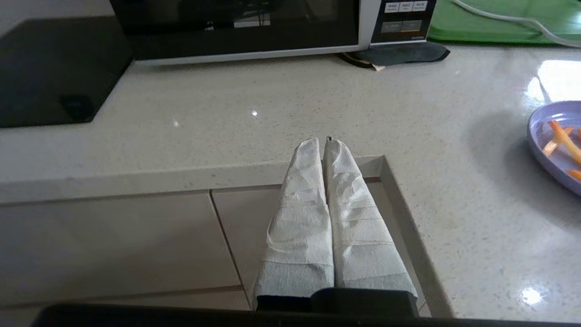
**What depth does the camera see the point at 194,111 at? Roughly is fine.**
Depth: 406 millimeters.

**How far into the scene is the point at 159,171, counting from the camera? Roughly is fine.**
Close to 325 millimeters.

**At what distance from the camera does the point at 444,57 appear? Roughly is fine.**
About 472 millimeters.

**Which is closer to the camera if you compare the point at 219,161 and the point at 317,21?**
It's the point at 219,161.

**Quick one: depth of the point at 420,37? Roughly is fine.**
Close to 457 millimeters.

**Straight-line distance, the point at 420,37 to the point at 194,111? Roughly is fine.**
363 millimeters

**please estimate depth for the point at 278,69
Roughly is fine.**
472 millimeters from the camera.

